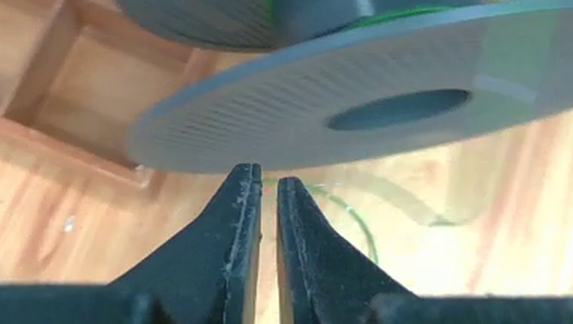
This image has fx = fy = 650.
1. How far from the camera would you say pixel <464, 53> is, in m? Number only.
0.169
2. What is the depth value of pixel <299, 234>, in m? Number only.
0.105
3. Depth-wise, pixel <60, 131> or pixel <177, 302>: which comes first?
pixel <177, 302>
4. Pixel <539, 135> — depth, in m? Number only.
0.414
